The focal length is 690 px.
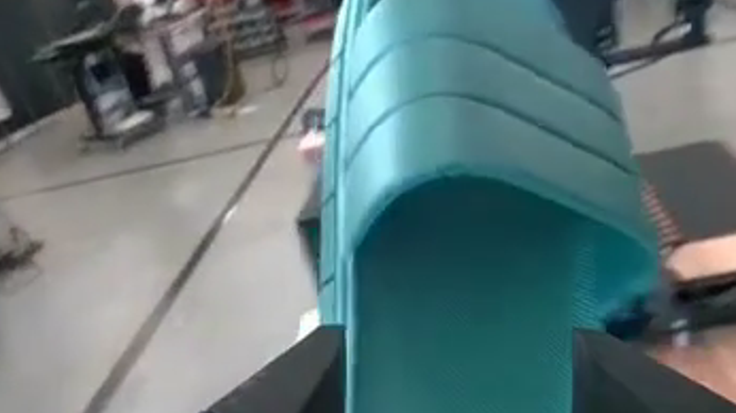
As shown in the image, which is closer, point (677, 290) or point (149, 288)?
point (677, 290)

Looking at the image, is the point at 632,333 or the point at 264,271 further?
the point at 264,271

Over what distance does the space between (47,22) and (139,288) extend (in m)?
3.21

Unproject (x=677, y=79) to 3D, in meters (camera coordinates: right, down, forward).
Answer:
(1.811, -0.738, 3.967)

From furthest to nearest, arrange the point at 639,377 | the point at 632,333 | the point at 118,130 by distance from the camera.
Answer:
1. the point at 118,130
2. the point at 632,333
3. the point at 639,377

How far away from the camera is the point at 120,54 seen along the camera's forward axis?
5.94 m

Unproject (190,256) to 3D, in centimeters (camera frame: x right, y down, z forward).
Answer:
(-91.4, 26.3, 361.7)

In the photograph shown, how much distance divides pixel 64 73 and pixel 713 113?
4.87 meters

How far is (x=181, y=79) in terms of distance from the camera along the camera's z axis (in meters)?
6.20

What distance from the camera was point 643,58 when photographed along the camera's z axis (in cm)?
175.2

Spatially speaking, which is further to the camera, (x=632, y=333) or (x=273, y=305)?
(x=273, y=305)

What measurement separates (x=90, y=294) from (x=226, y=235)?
0.73 m

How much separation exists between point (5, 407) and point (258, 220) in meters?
1.53

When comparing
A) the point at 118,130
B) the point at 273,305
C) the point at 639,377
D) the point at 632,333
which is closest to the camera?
the point at 639,377

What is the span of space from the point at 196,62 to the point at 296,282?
3753 millimetres

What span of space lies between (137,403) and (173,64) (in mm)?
4182

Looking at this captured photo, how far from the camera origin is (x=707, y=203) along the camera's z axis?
2.58 metres

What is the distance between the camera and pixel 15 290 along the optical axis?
380.1 centimetres

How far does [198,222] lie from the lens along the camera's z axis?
4034 mm

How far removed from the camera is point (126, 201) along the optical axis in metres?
4.72

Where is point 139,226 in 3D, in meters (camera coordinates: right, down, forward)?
(-1.368, 0.127, 4.221)

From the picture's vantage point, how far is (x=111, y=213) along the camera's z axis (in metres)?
4.56

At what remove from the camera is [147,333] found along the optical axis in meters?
2.99
